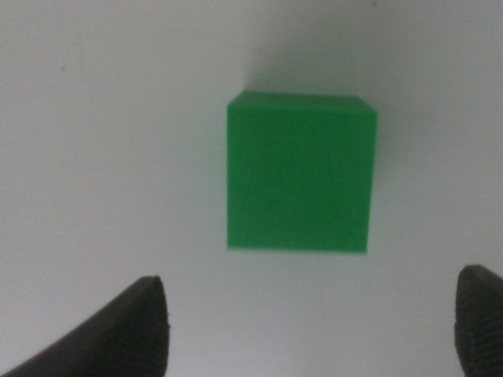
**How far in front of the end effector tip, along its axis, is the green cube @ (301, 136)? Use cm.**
4.6 cm.

